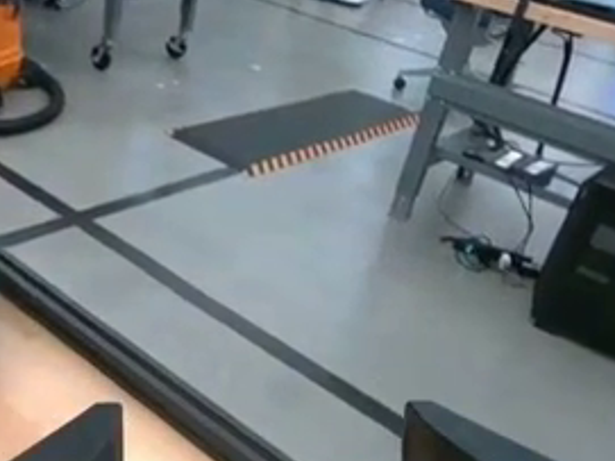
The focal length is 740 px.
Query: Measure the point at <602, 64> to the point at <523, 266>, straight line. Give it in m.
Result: About 1.16 metres.
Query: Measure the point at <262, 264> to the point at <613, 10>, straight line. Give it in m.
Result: About 1.32 metres.
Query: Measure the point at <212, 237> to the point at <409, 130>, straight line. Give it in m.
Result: About 1.64 metres.
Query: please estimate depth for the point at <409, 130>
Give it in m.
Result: About 3.76 metres.
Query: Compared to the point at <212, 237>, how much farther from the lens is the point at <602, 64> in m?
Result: About 0.90 metres.
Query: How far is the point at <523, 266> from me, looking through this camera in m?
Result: About 2.63 metres.
